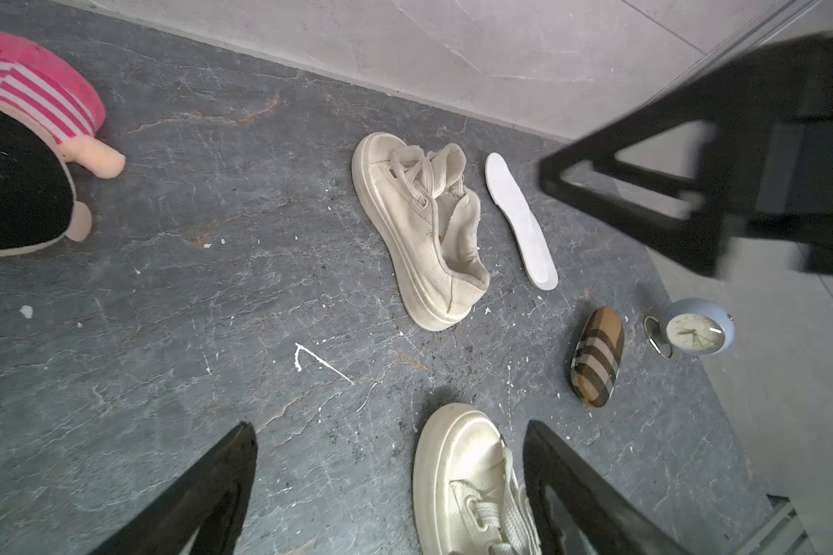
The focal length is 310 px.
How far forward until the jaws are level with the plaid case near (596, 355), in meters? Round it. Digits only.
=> 0.27
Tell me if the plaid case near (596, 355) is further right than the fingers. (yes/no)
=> Yes.
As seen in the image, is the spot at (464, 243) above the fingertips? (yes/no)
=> Yes.
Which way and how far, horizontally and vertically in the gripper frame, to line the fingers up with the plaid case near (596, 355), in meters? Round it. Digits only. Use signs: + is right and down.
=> [0.28, 0.21]
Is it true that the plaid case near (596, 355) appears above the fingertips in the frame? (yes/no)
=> Yes.
